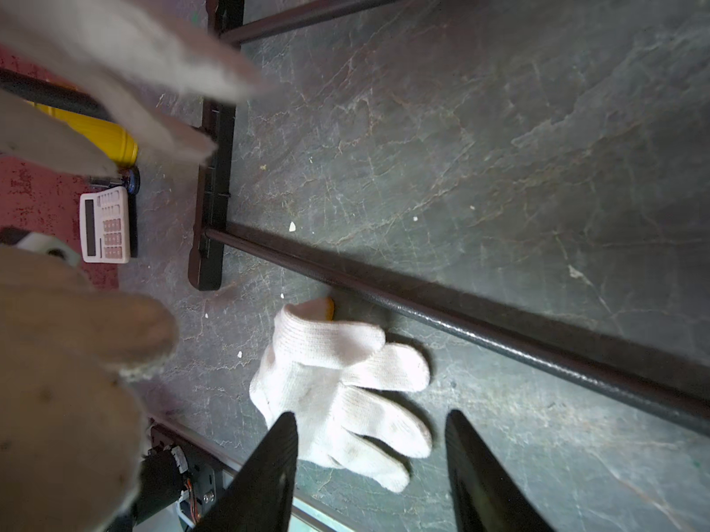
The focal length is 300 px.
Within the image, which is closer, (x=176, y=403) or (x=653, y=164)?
(x=653, y=164)

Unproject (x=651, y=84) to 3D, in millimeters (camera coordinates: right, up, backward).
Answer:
(134, 76, -126)

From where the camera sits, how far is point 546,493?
0.528 ft

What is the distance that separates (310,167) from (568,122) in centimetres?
18.7

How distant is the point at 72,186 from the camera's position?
0.602 m

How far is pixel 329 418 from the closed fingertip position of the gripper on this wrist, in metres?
0.137

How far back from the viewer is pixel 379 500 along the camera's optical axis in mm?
232

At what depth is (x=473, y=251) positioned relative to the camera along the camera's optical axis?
176 mm

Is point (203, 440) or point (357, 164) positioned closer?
point (357, 164)

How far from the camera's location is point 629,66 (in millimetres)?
130

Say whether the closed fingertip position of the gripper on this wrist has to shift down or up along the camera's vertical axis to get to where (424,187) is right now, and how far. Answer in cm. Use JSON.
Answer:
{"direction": "up", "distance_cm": 9.7}

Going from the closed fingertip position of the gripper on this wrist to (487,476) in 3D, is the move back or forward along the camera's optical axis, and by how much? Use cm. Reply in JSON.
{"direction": "back", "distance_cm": 2.9}

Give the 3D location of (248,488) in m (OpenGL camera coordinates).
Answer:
(-0.023, -0.046, -0.068)

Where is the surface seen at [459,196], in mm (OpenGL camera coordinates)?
(64, 40, -179)

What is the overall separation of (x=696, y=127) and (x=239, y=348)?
1.259 feet

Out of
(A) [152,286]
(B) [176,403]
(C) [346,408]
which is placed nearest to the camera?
(C) [346,408]

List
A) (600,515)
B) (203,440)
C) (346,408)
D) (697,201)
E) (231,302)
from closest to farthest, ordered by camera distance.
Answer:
(697,201), (600,515), (346,408), (231,302), (203,440)

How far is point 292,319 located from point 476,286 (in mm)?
114

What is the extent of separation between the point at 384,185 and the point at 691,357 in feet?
0.589

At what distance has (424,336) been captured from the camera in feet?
0.652

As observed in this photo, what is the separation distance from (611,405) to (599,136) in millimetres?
123

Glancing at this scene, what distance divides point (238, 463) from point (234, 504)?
35.5 centimetres

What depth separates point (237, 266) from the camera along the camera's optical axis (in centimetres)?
34.2

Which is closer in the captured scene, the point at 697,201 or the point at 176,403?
the point at 697,201

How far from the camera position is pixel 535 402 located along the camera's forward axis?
0.162 meters

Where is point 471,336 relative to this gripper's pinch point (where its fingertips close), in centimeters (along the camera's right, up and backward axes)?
(6.0, 1.3, -6.8)

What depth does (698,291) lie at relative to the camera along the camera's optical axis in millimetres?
121
